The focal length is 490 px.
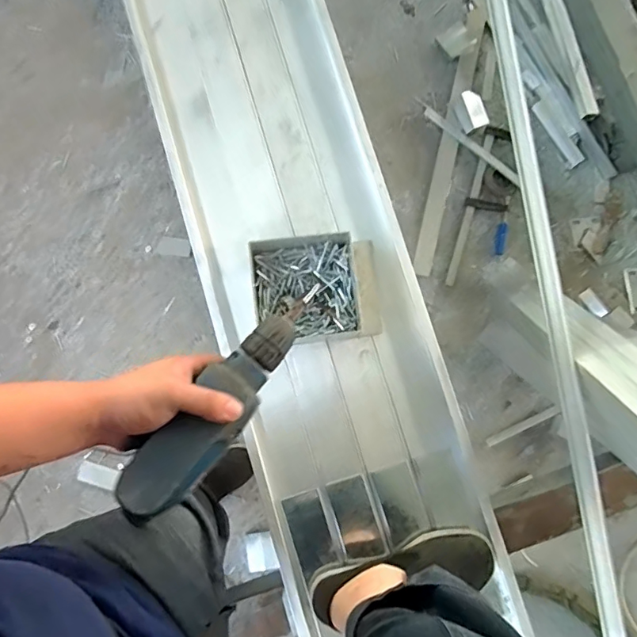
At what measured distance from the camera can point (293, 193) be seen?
2.690ft

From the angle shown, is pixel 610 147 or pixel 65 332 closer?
pixel 65 332

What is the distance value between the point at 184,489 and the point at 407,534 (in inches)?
17.81

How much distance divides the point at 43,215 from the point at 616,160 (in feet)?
5.337

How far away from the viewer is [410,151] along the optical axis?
143.8cm

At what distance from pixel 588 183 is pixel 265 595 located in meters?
1.368

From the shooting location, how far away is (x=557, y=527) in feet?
2.849

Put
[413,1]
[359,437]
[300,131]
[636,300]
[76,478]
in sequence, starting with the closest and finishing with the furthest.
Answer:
[359,437] → [300,131] → [76,478] → [636,300] → [413,1]

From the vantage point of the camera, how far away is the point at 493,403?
4.450ft

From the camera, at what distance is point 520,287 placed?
51.88 inches

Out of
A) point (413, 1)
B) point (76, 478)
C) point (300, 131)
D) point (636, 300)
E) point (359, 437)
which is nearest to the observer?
point (359, 437)

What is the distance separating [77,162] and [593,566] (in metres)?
1.539

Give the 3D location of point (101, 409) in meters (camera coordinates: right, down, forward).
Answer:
(-0.175, 0.073, 0.395)

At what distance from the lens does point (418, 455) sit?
0.761 meters

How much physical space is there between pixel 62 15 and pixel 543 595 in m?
2.117

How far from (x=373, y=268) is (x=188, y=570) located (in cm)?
50.7

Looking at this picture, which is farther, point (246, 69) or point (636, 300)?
point (636, 300)

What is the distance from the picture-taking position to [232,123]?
2.752 feet

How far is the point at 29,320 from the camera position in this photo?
129.0 centimetres

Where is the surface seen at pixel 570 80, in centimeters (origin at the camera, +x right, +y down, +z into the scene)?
(73.5, -69.7, 146.2)

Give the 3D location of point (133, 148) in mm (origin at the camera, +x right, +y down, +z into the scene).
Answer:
(-524, -481, 1383)

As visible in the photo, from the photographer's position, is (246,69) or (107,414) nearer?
(107,414)

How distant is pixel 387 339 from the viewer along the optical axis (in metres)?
0.793
